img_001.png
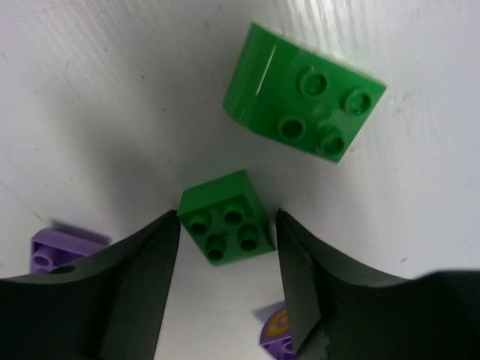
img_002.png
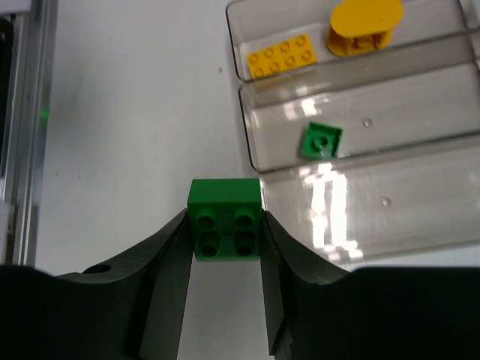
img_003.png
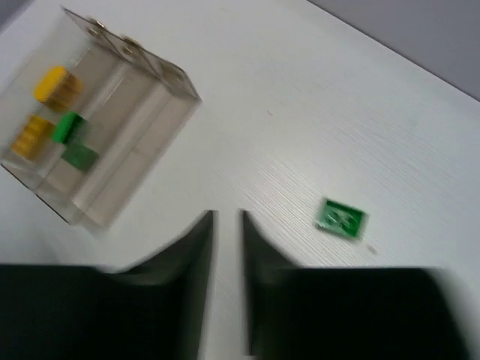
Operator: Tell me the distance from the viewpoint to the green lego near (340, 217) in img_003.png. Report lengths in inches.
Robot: About 12.9 in
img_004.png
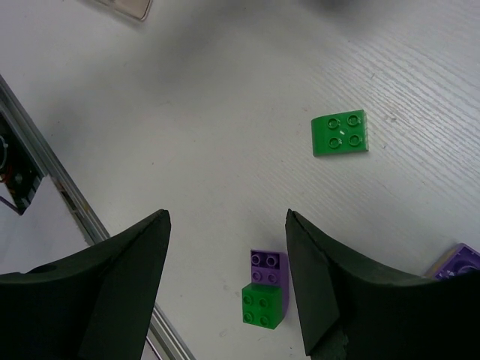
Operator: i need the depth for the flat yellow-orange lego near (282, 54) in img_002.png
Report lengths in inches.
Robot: About 11.3 in
